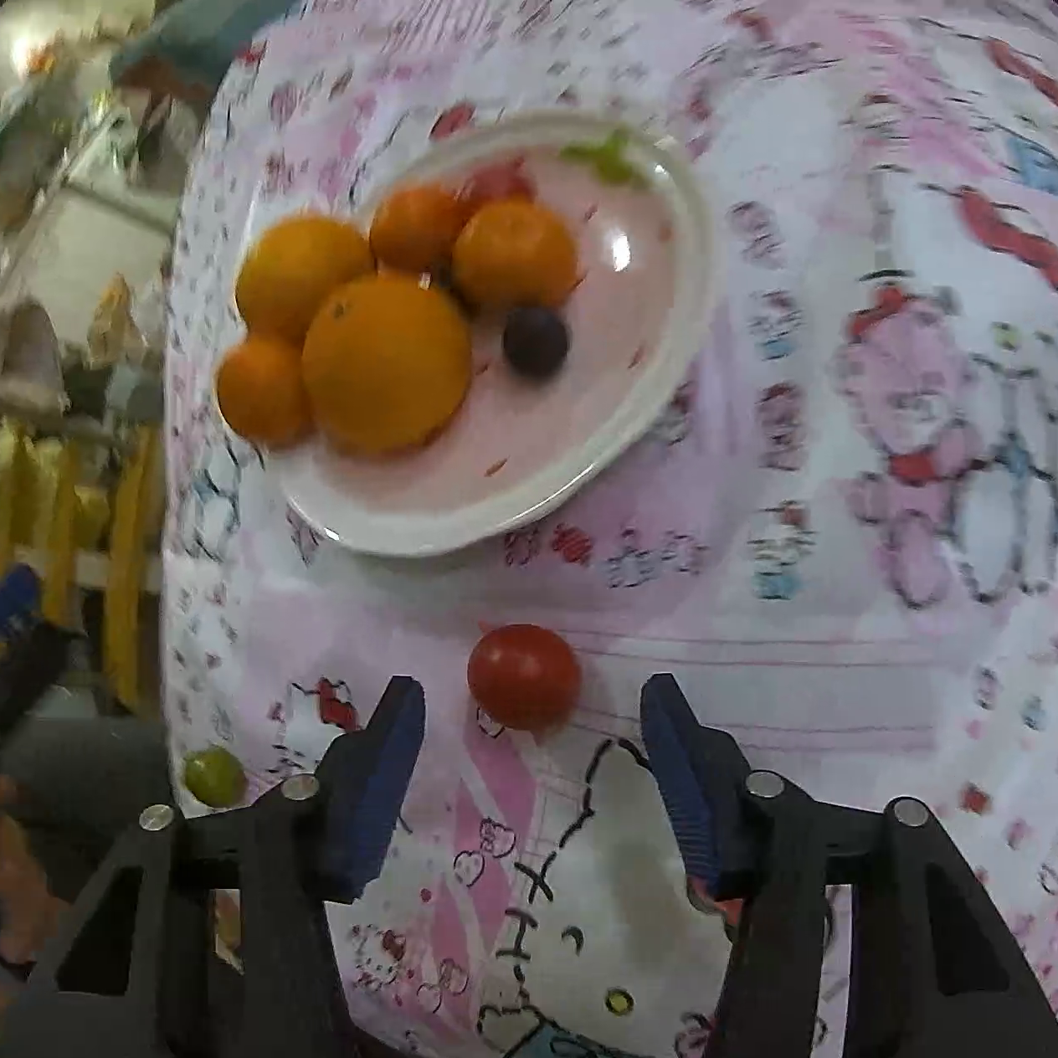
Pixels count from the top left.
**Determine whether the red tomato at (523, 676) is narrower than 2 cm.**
no

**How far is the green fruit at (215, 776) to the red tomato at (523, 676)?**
about 16.2 cm

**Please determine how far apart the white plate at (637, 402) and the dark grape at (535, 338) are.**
about 4.8 cm

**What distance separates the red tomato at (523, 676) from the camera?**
about 13.8 cm

